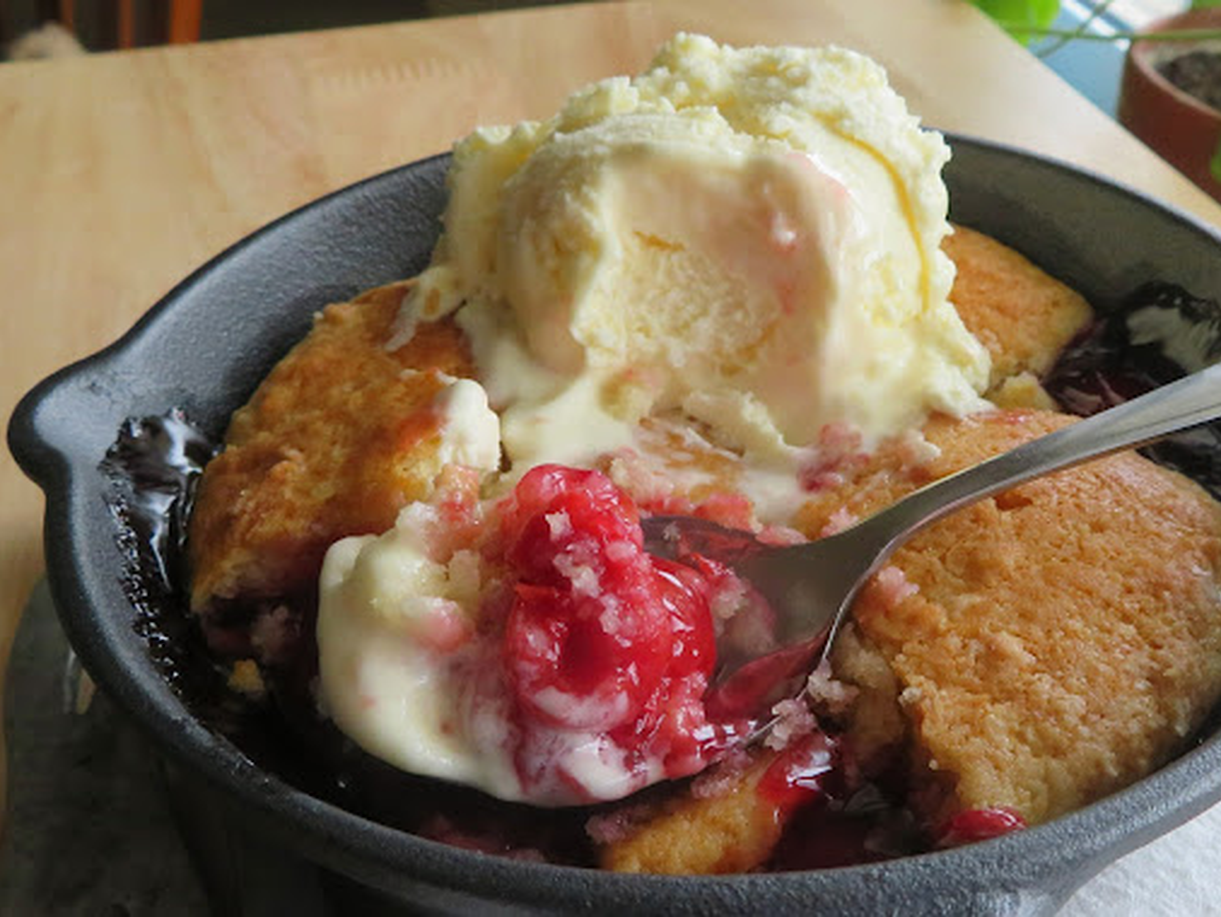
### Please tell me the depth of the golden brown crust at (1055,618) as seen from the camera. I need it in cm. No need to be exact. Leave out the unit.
23

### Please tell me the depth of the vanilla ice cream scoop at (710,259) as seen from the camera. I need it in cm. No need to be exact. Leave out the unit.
26

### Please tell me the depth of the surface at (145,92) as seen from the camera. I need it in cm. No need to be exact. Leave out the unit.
41

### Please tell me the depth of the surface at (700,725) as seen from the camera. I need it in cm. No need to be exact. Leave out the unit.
22

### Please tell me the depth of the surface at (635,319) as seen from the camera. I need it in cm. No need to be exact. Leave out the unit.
26

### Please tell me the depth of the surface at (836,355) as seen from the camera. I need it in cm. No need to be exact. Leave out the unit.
26

